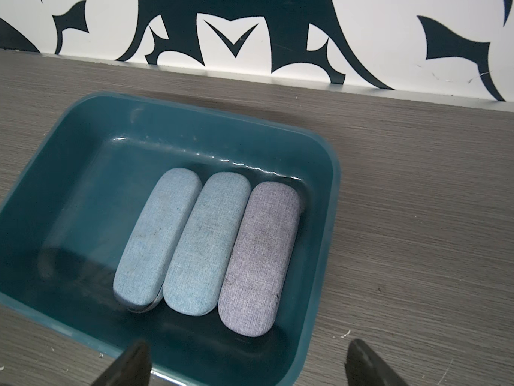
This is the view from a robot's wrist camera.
Determine if the end effector, advanced 30 cm along its pointing direction, would still be short of the teal storage box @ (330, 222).
A. Yes B. No
B. No
Check: the teal storage box lies to the left of the end effector?
A. Yes B. No
B. No
